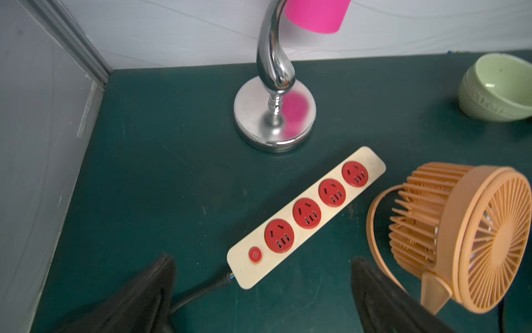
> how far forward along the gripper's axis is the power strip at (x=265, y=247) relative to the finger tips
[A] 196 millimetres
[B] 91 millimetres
[B]
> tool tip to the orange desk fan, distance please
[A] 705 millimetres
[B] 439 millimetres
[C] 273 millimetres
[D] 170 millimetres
[D]
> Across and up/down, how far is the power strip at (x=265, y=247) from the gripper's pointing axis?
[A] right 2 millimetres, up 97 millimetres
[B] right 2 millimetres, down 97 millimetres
[B]
